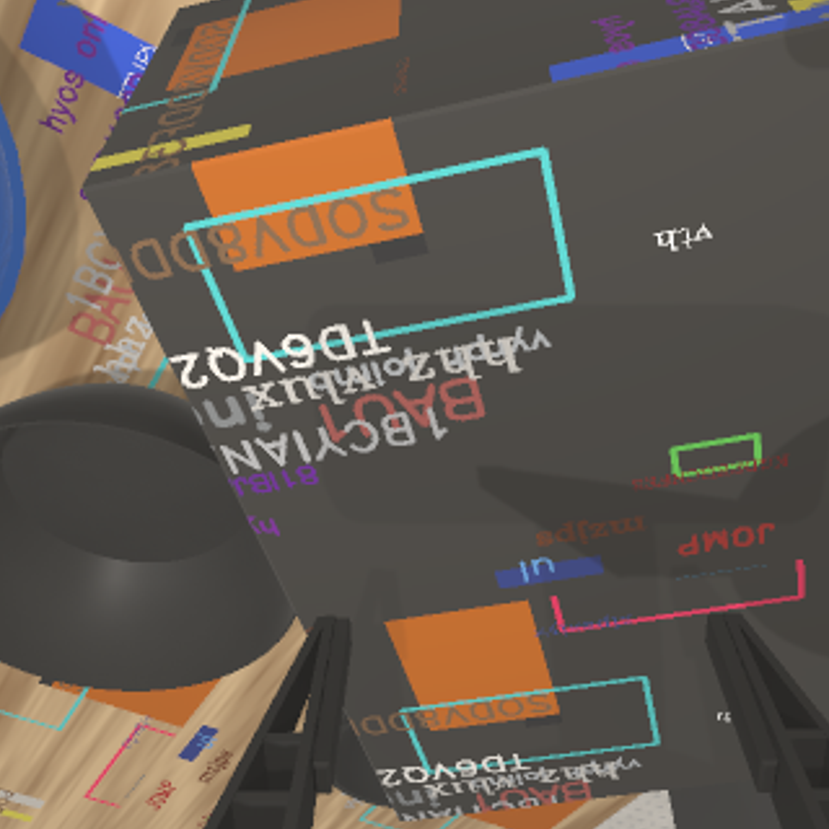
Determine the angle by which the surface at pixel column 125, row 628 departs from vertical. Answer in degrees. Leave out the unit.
28
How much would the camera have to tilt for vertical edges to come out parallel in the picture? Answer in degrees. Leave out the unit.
48
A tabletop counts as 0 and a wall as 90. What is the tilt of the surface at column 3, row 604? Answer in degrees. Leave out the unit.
66
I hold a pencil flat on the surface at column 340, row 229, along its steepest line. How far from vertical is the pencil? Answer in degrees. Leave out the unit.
90
